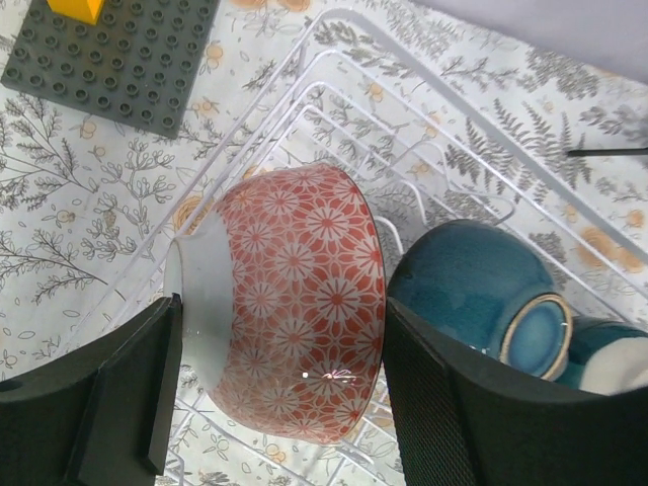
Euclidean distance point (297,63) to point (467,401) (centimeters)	34
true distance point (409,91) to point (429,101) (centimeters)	2
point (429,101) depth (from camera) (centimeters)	39
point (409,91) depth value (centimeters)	39
